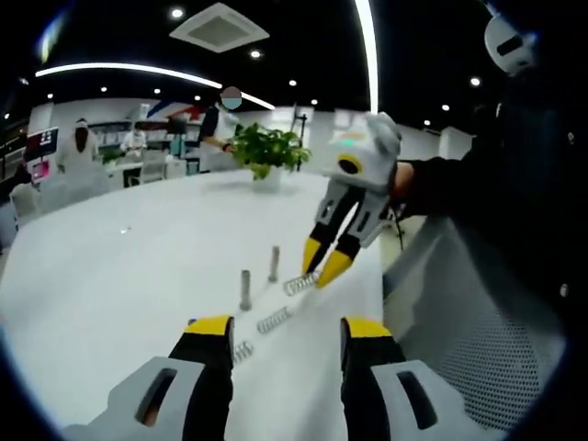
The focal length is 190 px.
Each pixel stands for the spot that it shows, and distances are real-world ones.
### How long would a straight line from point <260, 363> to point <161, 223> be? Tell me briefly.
They're about 44.7 cm apart.

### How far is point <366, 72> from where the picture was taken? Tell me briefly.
Point <366, 72> sits about 254.4 cm away.

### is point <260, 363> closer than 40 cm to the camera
Yes

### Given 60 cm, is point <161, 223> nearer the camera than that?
Yes

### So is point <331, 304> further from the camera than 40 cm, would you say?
No

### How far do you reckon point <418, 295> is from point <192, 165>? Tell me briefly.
About 430.4 cm apart.

